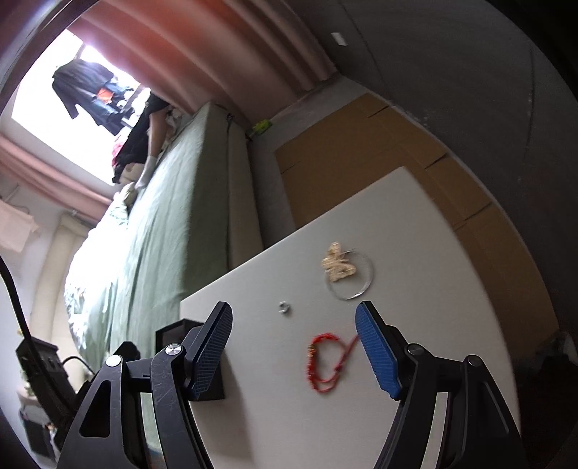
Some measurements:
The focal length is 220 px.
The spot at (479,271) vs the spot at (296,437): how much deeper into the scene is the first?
0.258m
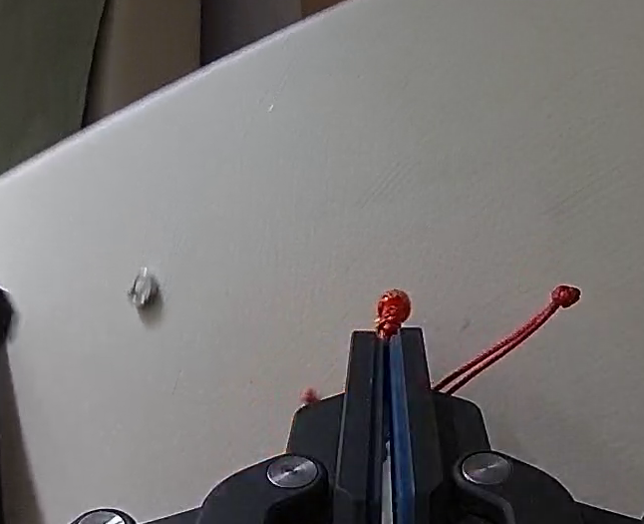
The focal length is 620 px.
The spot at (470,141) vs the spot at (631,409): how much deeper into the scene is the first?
0.038m
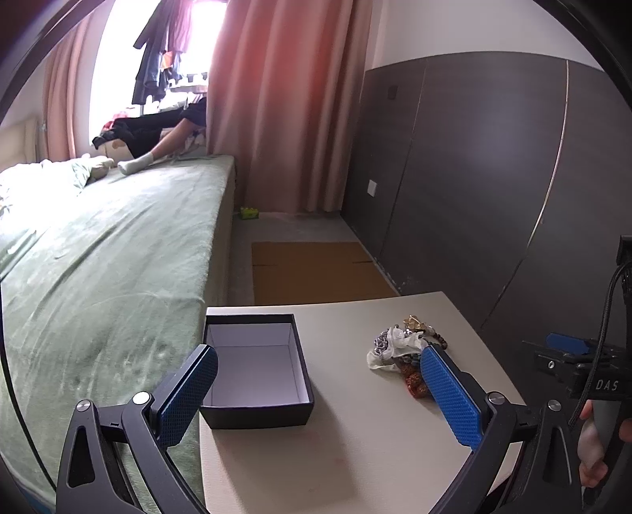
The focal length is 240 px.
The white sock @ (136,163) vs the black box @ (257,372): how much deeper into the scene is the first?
0.681m
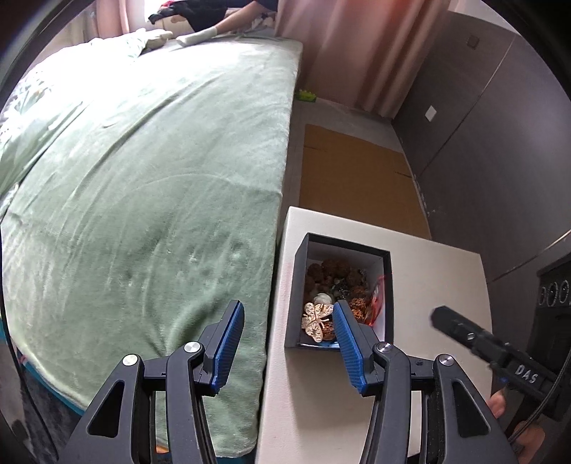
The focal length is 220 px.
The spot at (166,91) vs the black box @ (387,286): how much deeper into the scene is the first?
0.202m
